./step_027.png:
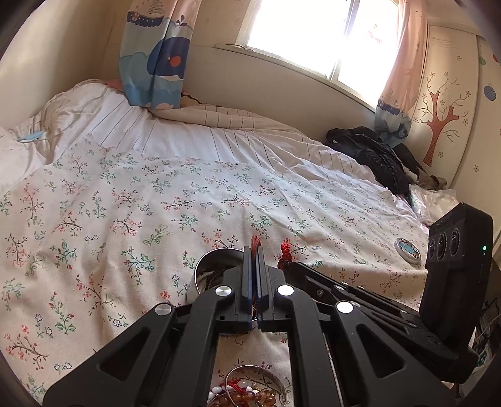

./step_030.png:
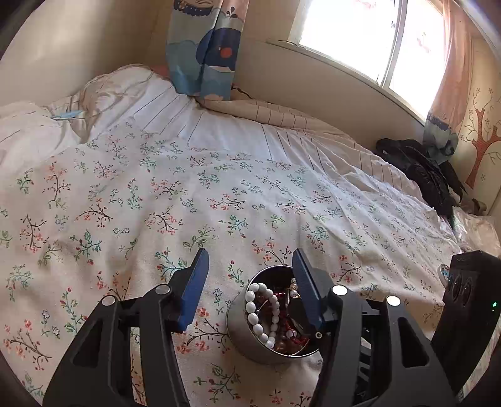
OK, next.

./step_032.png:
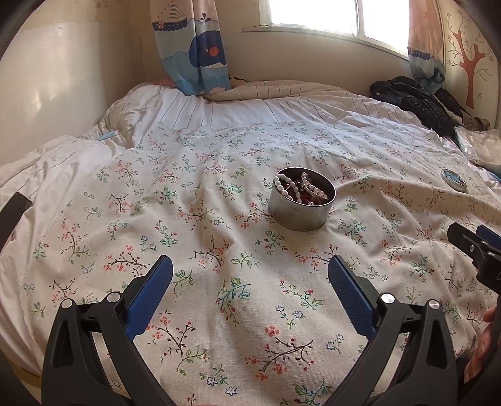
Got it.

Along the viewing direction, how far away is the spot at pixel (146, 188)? approx. 14.0 inches
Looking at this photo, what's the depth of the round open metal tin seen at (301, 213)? approx. 10.0 inches
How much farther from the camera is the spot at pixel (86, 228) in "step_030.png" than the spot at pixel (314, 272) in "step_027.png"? 1.4 inches
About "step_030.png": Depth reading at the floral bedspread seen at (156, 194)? approx. 11.6 inches
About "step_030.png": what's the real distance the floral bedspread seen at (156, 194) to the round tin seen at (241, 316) approx. 9.4 inches
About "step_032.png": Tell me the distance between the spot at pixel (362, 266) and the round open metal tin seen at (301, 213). approx. 4.4 inches
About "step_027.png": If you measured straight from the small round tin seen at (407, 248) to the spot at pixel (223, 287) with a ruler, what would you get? approx. 21.8 inches
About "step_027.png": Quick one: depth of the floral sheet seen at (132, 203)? approx. 11.6 inches
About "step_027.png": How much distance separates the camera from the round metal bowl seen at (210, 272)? approx. 9.0 inches
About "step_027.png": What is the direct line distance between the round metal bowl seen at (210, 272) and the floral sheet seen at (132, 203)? approx. 7.5 inches
